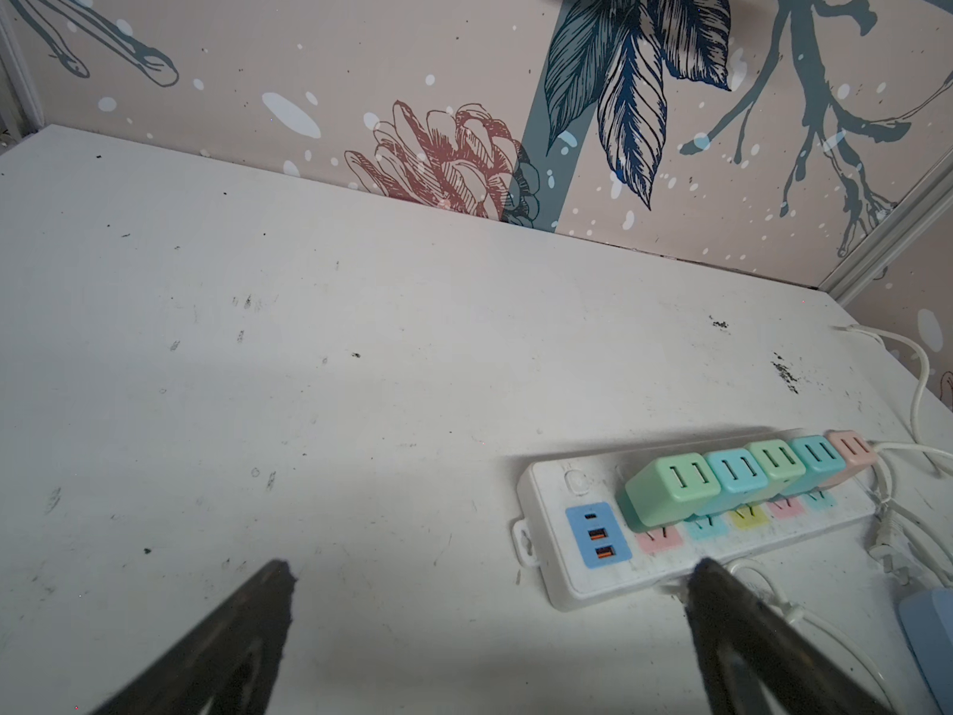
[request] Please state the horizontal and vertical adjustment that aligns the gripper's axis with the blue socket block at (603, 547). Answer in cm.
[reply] Right: 7.1 centimetres, down: 11.9 centimetres
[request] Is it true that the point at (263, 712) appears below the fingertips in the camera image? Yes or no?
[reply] Yes
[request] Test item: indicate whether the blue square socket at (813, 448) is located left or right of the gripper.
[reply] Right
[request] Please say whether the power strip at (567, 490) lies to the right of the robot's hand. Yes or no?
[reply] Yes
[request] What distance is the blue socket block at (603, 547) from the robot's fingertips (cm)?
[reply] 17.2 centimetres
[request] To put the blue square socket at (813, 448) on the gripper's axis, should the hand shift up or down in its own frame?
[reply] Down
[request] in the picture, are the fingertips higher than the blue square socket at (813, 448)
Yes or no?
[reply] No
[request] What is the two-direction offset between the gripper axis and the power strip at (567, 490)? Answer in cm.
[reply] Right: 5.4 centimetres, down: 10.4 centimetres
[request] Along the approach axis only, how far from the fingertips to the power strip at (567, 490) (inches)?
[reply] 5.2 inches
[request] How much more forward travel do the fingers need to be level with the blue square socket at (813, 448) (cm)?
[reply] 16.1 centimetres
